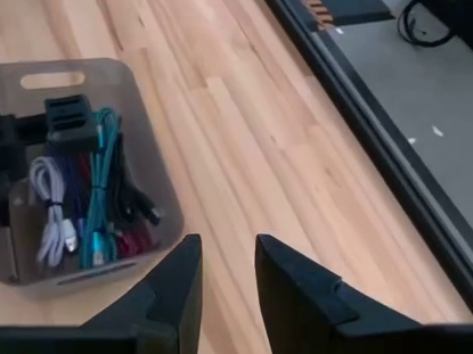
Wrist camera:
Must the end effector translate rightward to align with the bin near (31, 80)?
no

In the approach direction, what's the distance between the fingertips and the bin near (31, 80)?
343 millimetres

